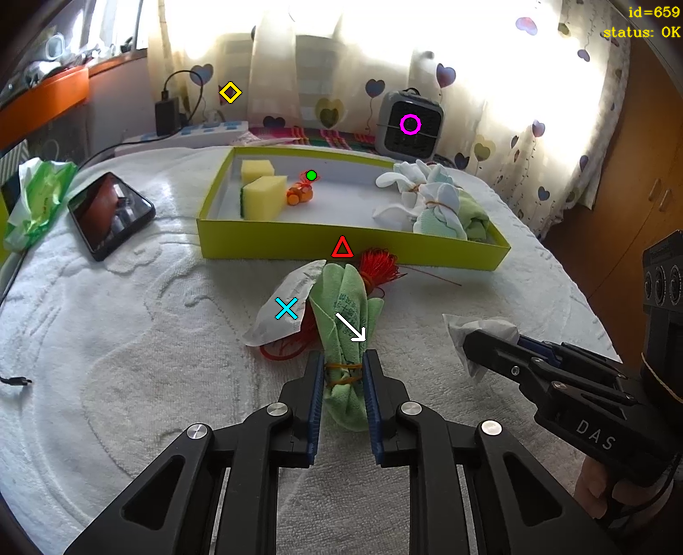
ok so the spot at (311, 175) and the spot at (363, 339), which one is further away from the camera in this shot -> The spot at (311, 175)
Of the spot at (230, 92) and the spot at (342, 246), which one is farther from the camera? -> The spot at (230, 92)
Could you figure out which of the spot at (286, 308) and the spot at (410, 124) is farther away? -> The spot at (410, 124)
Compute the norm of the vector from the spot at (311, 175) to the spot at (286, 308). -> Approx. 16.1 centimeters
